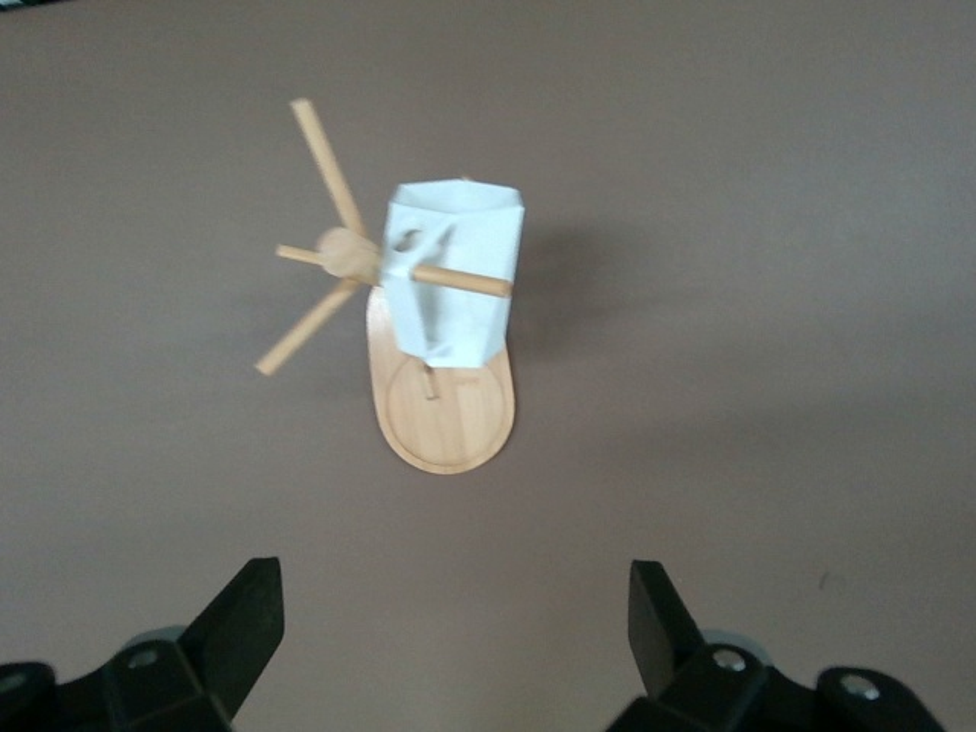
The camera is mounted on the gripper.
Relative to my fingers, the rack near (447,429) is on my left.
From the end effector fingertips to the cup near (465,229) it is 21.9 centimeters.
The camera depth at the rack near (447,429) is 58.6 centimeters.
